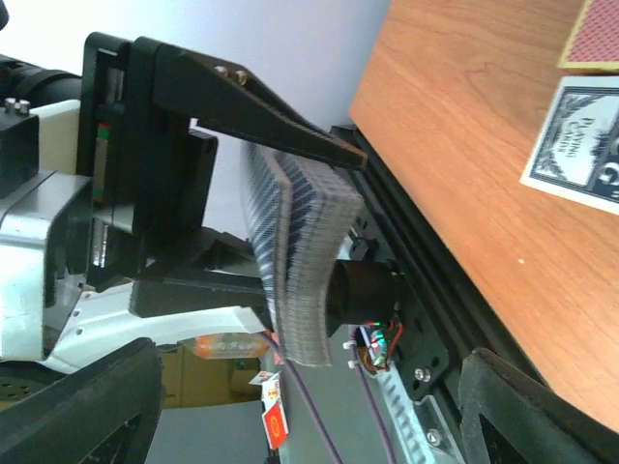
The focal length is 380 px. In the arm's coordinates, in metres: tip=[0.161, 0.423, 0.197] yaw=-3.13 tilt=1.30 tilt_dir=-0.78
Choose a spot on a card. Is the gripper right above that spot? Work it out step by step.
Card: at (573, 164)
Spot straight below the gripper: right of the picture
Error right in the picture ≈ -0.026 m
Error up in the picture ≈ 0.101 m
Picture right, in the arm's axes = (cos(yaw), sin(yaw)) = (cos(-3.13), sin(-3.13)) = (-1.000, -0.012)
Picture up, in the arm's axes = (-sin(yaw), cos(yaw)) = (0.012, -1.000)
Move = error right * picture right + error up * picture up = -0.026 * (-1.000, -0.012) + 0.101 * (0.012, -1.000) = (0.027, -0.101) m
Target = tip + move = (0.161, 0.423) + (0.027, -0.101) = (0.188, 0.322) m
Distance to move = sqrt(0.027^2 + (-0.101)^2) = 0.105 m
Lined up (within 0.02 m)? 0.105 >= 0.02, so no
